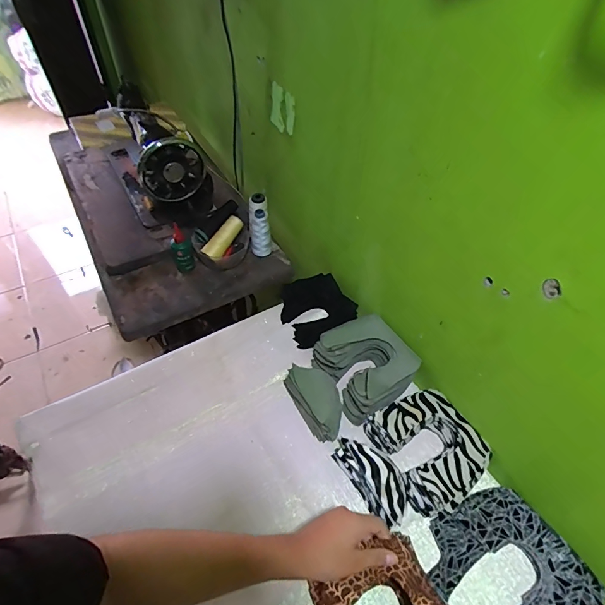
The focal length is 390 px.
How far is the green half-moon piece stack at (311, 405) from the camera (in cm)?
63.2
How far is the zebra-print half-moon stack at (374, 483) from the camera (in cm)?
56.7
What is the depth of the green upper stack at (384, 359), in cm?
68.4
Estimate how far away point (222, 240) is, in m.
0.83
